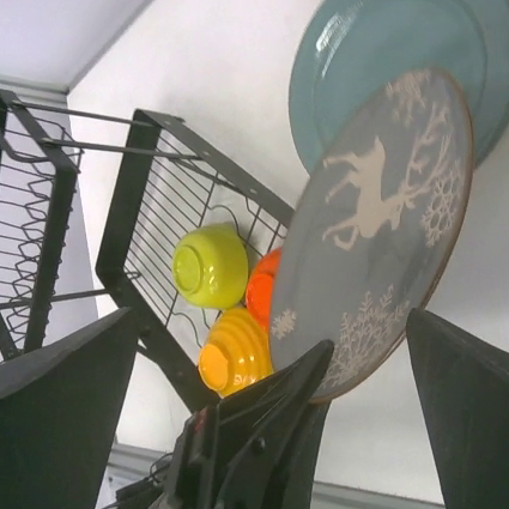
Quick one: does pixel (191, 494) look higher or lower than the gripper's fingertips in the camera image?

lower

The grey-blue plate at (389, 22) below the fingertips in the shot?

no

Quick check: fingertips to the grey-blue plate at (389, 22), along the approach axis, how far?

346 millimeters

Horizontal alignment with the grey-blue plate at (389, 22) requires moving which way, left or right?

right

